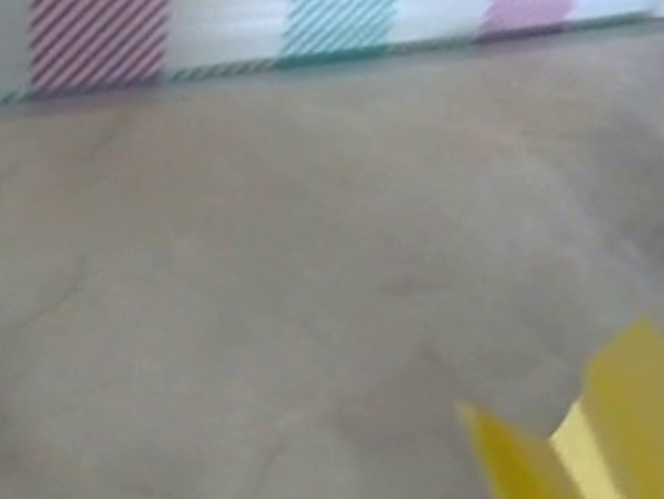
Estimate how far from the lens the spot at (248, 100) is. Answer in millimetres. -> 617 millimetres
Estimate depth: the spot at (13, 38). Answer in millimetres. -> 559 millimetres
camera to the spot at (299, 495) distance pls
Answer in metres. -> 0.414 metres
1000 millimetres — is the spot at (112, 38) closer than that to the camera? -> yes
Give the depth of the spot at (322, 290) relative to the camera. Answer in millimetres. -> 510 millimetres
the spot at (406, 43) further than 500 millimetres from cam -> yes
